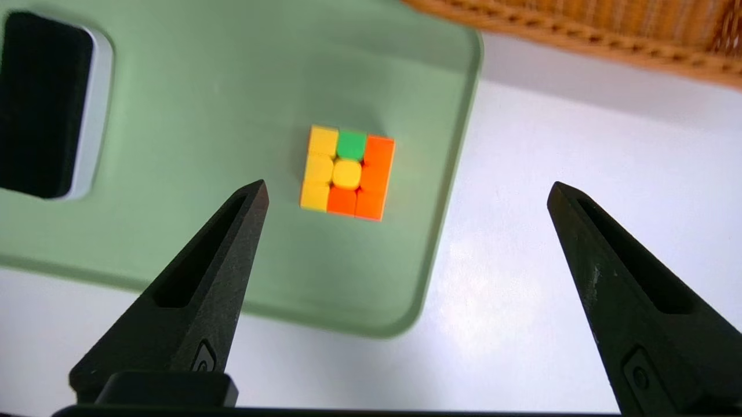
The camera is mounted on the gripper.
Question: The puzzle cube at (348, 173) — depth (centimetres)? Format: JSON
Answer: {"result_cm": 25.4}

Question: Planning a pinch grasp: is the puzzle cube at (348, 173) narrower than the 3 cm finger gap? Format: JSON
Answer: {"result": false}

